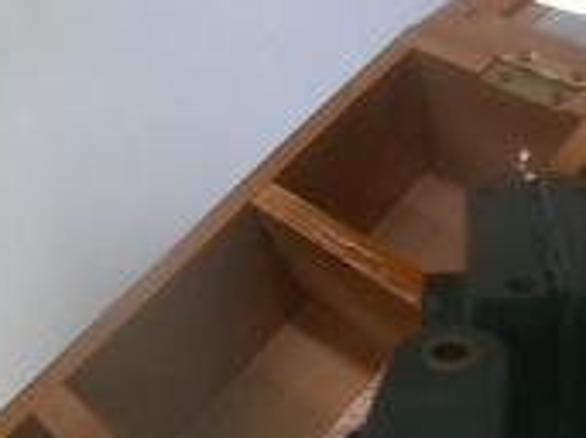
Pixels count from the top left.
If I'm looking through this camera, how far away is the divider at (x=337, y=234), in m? 0.17
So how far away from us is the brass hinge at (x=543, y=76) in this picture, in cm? 18
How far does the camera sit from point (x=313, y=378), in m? 0.21
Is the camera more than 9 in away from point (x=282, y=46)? yes
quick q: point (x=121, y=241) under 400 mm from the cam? yes
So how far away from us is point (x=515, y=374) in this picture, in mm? 78
